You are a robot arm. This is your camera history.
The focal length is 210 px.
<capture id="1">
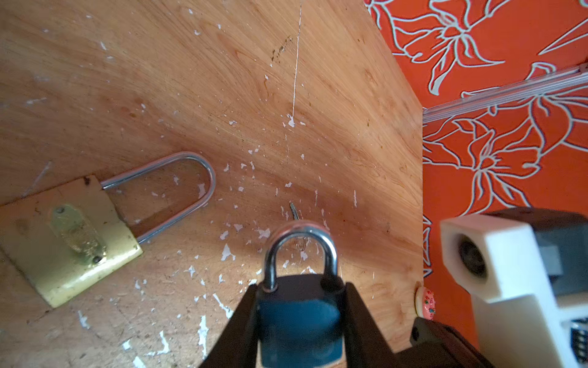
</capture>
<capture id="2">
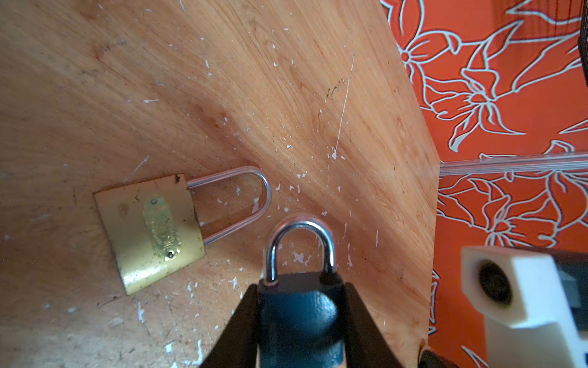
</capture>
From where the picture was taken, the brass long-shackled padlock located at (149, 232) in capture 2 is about 4.8 inches away.
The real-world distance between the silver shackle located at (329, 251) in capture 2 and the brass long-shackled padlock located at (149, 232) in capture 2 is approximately 4.2 inches.
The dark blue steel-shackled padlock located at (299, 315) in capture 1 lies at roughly 3.1 inches from the camera.
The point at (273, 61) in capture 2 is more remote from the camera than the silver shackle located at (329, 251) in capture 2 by 5.0 inches.
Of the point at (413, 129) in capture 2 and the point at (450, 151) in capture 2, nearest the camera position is the point at (413, 129) in capture 2.
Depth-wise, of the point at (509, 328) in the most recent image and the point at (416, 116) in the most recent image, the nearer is the point at (509, 328) in the most recent image.
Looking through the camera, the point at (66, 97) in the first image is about 5.2 inches away.
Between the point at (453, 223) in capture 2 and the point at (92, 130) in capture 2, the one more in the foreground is the point at (92, 130) in capture 2.
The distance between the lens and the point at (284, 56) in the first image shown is 10.7 inches.
